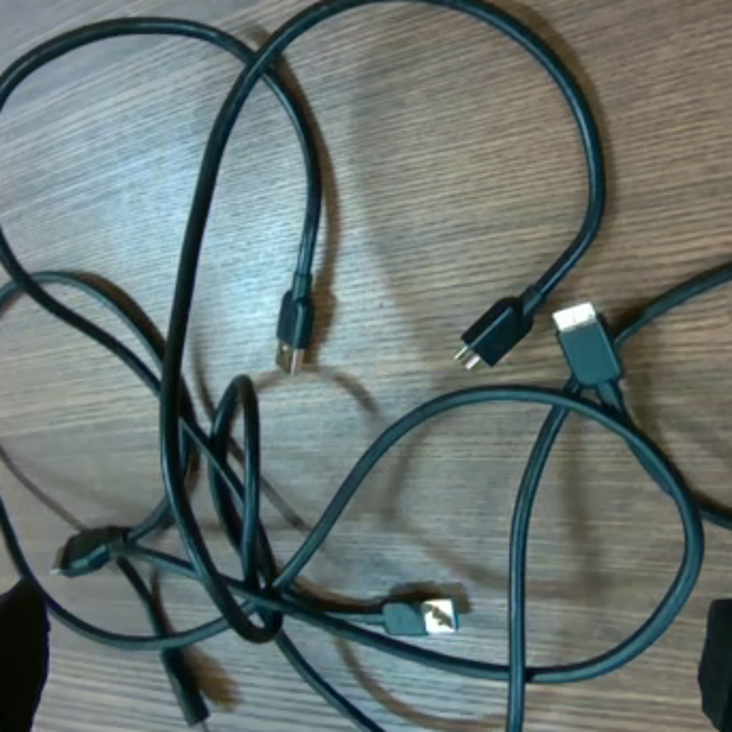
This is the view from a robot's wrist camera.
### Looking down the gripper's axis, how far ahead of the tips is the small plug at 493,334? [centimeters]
15 centimeters

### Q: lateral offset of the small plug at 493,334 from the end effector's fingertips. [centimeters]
Right 4 centimeters

